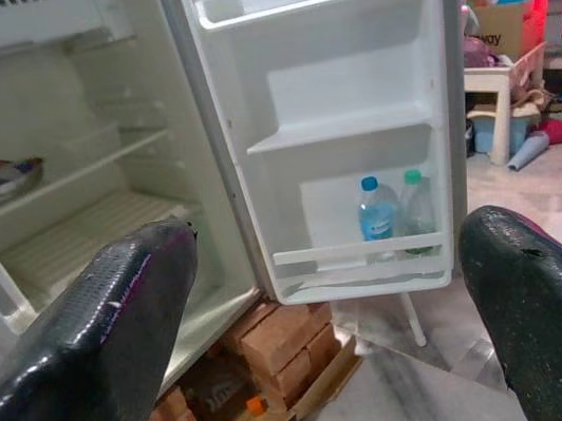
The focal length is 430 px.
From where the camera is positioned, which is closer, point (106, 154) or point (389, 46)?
point (389, 46)

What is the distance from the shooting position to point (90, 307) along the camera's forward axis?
0.064m

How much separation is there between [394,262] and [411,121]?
0.947 feet

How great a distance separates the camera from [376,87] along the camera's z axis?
71.0 cm

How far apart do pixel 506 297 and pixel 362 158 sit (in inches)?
28.21

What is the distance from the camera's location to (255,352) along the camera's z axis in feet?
3.075

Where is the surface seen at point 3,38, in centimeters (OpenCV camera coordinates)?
(-40.2, -25.0, 64.9)

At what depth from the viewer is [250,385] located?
1058 millimetres

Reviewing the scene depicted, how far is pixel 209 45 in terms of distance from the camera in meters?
0.660

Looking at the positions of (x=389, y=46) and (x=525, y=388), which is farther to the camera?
(x=389, y=46)

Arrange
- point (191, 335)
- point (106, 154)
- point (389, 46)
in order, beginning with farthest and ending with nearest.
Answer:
point (191, 335) → point (106, 154) → point (389, 46)

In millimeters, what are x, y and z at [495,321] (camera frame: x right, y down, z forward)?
(43, 22, 83)

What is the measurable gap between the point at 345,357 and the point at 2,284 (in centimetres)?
73.6

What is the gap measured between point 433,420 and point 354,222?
463mm

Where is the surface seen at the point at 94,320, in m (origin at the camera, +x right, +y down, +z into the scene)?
(-0.026, 0.016, 0.062)

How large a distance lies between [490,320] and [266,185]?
72.0cm

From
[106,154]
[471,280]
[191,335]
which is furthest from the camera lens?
[191,335]

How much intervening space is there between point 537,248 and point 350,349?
1.038 m

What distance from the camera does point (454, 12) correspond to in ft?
2.009

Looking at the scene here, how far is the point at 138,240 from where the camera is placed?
7.9 cm

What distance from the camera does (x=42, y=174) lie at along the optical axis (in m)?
0.756

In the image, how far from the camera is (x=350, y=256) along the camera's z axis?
0.860 meters

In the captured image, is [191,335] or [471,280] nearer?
[471,280]
